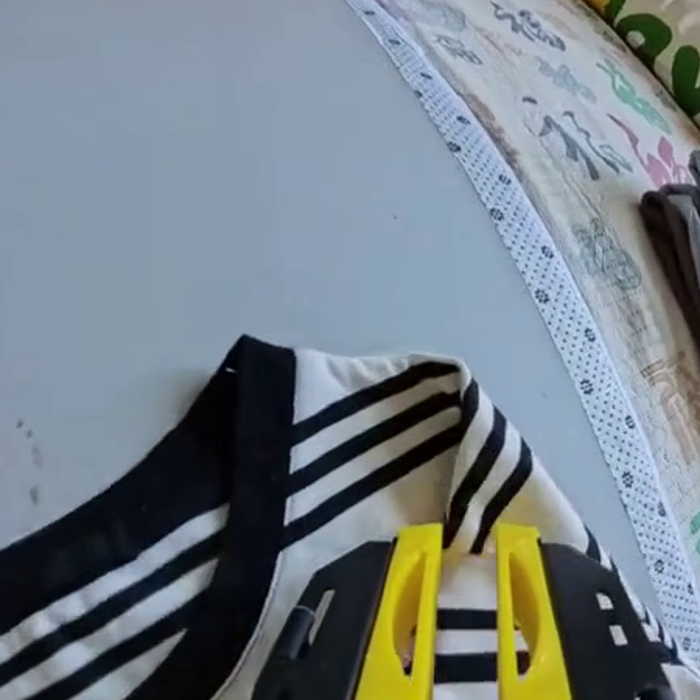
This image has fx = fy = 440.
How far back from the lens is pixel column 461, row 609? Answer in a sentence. That's 14.7 centimeters.
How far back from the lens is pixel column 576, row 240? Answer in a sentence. That's 29.4 centimeters.
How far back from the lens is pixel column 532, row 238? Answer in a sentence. That's 27.4 centimeters.
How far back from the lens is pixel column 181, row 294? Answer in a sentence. That's 19.2 centimeters.
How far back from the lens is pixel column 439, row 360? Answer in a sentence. That's 19.5 centimeters.
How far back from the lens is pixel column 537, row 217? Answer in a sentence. That's 29.0 centimeters.
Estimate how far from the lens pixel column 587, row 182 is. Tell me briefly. Approximately 33.4 centimeters.
